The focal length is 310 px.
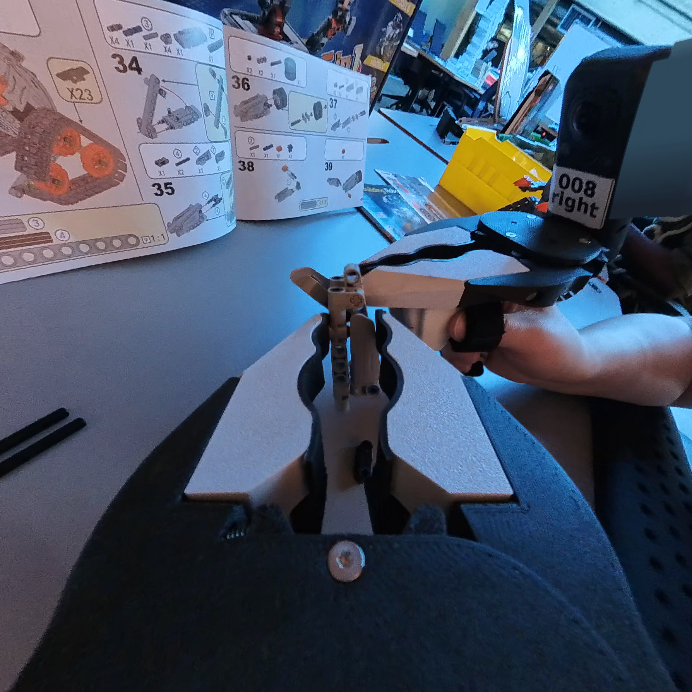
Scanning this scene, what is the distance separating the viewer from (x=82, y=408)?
0.482 ft

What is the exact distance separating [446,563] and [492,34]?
622.5cm

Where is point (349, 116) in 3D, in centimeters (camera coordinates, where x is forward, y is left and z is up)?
(31.9, -0.4, 23.5)

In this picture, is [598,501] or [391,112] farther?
[391,112]

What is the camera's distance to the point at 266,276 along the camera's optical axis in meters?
0.250

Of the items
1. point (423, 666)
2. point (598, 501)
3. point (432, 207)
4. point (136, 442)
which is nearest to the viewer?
point (423, 666)

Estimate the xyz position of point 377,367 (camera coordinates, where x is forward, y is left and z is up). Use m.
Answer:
(0.150, -0.015, -0.011)

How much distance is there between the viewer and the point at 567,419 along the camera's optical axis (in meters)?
0.302

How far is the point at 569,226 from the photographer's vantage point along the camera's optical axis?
192mm

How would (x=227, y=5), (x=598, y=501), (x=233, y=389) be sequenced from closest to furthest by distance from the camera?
(x=233, y=389) → (x=227, y=5) → (x=598, y=501)

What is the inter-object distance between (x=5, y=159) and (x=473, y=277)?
0.232 meters

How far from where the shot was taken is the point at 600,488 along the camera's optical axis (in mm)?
253

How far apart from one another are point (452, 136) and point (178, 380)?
49.10 inches

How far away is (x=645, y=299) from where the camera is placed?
0.886m

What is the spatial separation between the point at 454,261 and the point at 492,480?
124mm

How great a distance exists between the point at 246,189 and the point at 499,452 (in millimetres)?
277

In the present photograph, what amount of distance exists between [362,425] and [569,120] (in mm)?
206

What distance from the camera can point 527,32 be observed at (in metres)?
1.121

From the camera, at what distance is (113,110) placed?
0.170 meters

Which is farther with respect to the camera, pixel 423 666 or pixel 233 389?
pixel 233 389

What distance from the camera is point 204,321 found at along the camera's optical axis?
20.2 cm

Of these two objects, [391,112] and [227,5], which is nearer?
[227,5]

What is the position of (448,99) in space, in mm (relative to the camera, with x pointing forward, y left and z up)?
(3986, -1336, 3194)
